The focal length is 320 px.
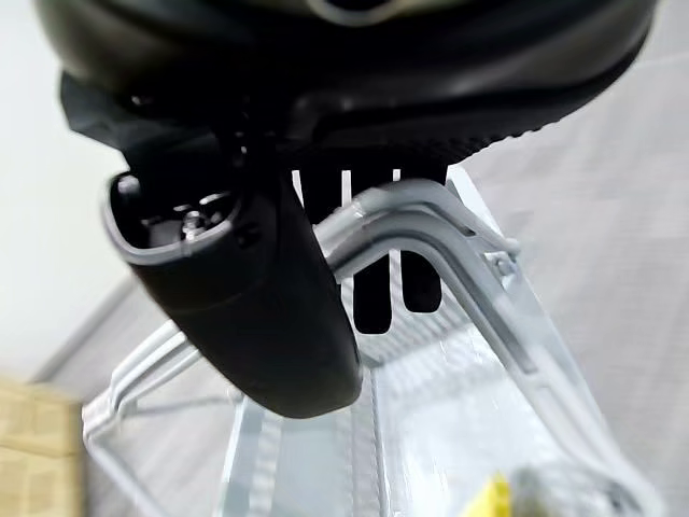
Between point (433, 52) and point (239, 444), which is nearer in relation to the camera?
point (433, 52)

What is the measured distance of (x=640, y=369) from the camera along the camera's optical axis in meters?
0.55

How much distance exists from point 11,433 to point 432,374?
1827mm

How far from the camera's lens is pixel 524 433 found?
0.851ft

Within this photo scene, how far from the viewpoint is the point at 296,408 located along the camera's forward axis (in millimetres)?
79

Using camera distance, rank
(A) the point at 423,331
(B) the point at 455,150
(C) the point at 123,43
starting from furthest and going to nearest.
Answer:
(A) the point at 423,331 → (B) the point at 455,150 → (C) the point at 123,43

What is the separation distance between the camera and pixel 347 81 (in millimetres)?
46

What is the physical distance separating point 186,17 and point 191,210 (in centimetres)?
2.7

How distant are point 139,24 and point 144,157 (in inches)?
0.75

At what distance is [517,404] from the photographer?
0.28 m

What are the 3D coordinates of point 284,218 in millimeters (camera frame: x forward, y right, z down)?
(58, -10, -9)

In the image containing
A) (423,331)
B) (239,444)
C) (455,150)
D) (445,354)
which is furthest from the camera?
(423,331)

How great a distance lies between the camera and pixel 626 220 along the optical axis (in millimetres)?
714

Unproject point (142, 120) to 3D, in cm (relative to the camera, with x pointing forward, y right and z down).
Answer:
(5.0, -3.1, -2.3)

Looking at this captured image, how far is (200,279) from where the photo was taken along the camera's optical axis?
5.5cm

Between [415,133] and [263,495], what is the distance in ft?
0.97

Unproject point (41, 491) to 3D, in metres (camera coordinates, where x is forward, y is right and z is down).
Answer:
(1.118, -1.065, 0.786)

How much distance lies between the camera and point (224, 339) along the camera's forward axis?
0.206ft

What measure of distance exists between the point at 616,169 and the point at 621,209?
14.1cm

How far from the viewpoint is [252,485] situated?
25.3cm

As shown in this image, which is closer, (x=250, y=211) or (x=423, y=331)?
(x=250, y=211)
